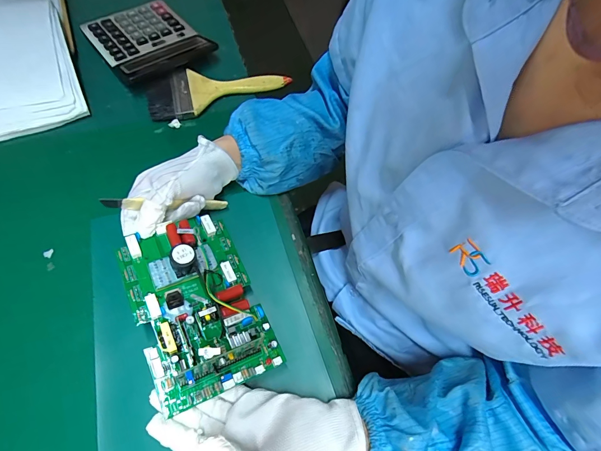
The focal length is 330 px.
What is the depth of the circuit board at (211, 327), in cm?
31.4
